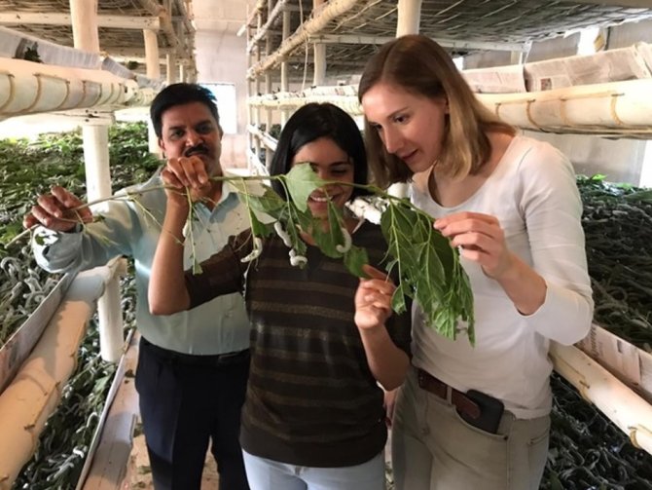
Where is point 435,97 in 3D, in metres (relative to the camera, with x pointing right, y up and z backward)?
(0.17, 0.23, -0.85)

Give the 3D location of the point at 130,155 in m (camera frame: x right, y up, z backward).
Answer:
(-1.41, 0.64, -3.99)

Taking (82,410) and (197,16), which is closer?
(82,410)

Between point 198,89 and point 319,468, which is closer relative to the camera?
point 319,468

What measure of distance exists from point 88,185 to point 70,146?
81.6 inches

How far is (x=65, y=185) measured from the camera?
264 centimetres

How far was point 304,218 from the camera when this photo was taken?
2.13 ft

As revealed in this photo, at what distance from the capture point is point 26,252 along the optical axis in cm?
171

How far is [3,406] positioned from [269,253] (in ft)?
1.92

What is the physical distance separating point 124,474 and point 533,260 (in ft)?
5.64

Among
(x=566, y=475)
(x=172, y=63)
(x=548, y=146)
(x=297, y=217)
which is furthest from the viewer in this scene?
(x=172, y=63)

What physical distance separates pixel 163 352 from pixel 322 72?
2831 millimetres

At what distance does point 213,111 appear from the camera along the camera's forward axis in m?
1.33

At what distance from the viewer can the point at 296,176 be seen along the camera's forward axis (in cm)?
60

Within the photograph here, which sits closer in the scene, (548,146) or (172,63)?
(548,146)

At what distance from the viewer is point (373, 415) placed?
0.97 metres

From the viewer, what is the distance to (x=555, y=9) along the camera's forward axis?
8.34ft

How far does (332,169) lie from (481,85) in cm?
44

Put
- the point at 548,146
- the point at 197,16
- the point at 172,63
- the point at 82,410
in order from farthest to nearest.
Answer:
the point at 197,16 → the point at 172,63 → the point at 82,410 → the point at 548,146

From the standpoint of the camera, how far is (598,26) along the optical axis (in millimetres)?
3143

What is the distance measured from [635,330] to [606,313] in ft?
0.30

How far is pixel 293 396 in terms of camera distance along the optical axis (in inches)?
37.2

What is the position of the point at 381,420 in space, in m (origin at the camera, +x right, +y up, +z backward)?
(0.10, -0.32, -1.00)
